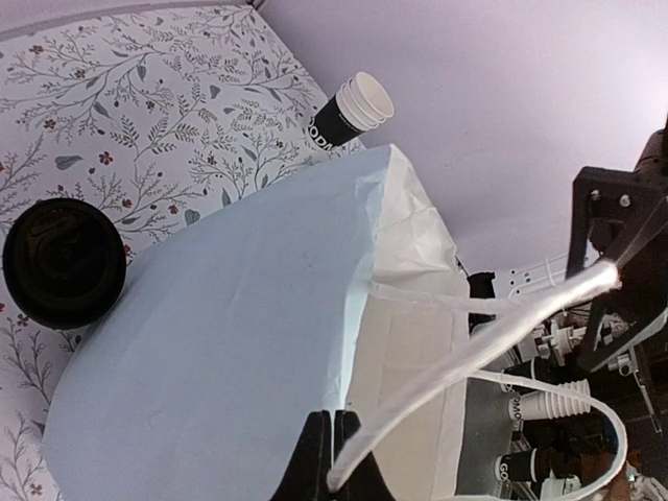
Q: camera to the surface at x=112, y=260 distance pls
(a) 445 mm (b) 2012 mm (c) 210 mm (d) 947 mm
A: c
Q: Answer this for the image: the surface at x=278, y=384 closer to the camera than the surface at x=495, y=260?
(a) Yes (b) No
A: a
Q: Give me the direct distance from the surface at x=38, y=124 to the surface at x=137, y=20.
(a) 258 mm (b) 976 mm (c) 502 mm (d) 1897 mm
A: a
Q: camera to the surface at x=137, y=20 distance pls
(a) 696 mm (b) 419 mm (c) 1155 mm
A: b
